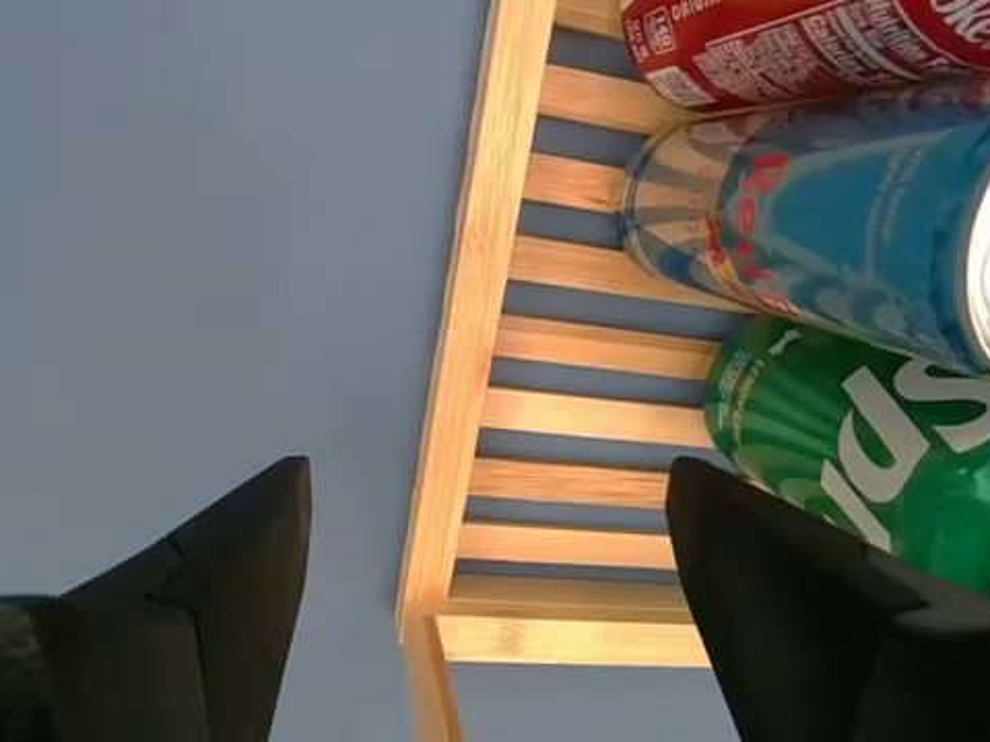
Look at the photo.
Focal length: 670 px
Question: Test item: indicate whether the green can is located left or right of the gripper. Answer in JSON.
Answer: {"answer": "right"}

Question: Robot self-check: advance 6 cm in gripper direction; still short of the green can? Answer in JSON.
Answer: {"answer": false}

